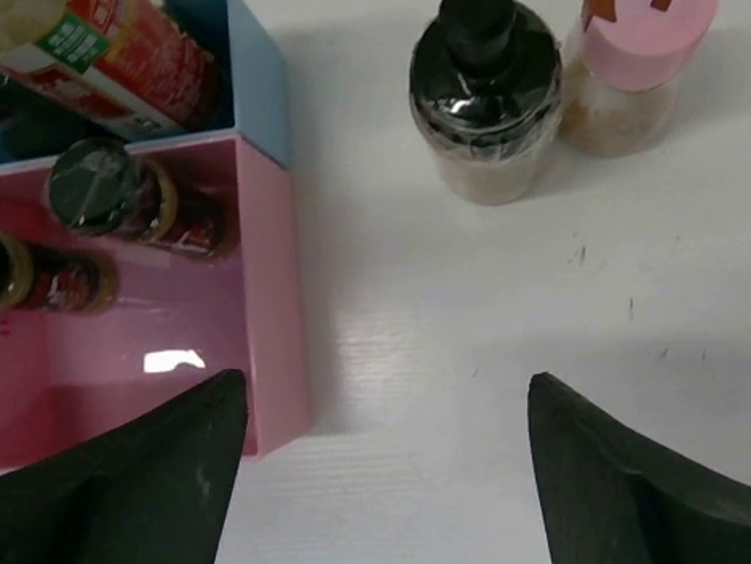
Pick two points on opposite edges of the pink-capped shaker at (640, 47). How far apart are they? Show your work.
Physical size ≈ 4.3 cm
Edge pixels: (580, 21), (684, 67)
Size in the image = √((684 − 580)² + (67 − 21)²) = 114 px
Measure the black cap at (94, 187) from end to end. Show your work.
Physical size ≈ 4.0 cm
Edge pixels: (94, 139), (94, 235)
Size in the image = 235 − 139 = 96 px
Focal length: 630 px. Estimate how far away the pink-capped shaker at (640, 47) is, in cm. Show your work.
Depth = focal length × physical size ÷ size in the image = 630 × 4.3 ÷ 114 = 23.8 cm
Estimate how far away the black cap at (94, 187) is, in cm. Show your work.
Depth = focal length × physical size ÷ size in the image = 630 × 4.0 ÷ 96 = 26.2 cm
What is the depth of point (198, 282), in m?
0.360
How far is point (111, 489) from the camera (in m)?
0.084
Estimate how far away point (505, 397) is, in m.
0.332
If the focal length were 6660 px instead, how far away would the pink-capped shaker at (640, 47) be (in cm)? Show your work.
Depth = focal length × physical size ÷ size in the image = 6660 × 4.3 ÷ 114 = 251.2 cm
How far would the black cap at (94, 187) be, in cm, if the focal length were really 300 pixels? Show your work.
Depth = focal length × physical size ÷ size in the image = 300 × 4.0 ÷ 96 = 12.5 cm
